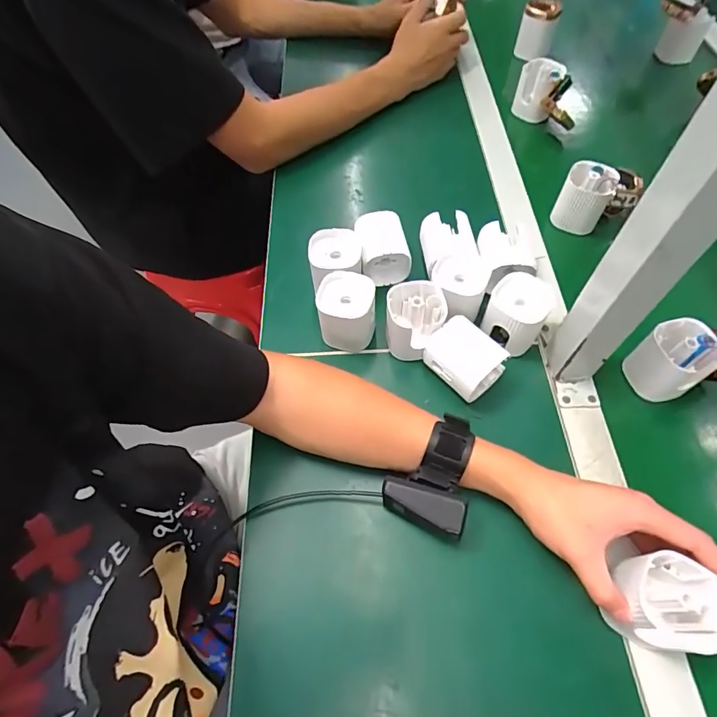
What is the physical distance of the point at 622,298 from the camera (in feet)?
1.121

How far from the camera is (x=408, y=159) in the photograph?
75.1cm

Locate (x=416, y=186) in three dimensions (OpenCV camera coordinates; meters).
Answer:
(0.103, -0.307, 0.795)

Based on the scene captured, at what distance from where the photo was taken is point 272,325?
21.79 inches

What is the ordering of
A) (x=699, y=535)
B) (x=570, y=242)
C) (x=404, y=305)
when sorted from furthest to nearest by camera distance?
(x=570, y=242)
(x=404, y=305)
(x=699, y=535)

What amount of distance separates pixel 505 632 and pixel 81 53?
28.30 inches

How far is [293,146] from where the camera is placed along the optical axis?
2.043ft

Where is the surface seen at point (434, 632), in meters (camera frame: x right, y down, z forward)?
(0.059, 0.213, 0.347)

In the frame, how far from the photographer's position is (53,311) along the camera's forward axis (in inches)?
9.65

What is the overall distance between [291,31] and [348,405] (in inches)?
32.28

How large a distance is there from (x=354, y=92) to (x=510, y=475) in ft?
1.838

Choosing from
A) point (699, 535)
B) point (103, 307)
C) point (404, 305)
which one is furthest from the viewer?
point (404, 305)

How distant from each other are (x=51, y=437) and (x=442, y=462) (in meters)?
0.268

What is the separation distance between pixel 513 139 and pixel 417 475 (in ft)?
2.003

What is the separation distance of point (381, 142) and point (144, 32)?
351 mm

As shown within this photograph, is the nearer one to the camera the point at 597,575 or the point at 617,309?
the point at 597,575

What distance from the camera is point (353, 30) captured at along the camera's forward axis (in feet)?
2.622

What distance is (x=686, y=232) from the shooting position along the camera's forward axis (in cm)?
27.9

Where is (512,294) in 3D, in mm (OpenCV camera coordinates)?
(152, -63, 442)

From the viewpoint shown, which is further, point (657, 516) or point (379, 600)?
point (379, 600)

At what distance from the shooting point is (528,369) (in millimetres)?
459

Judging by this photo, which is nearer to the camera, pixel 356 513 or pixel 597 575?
pixel 597 575

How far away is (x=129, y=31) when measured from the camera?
504 millimetres
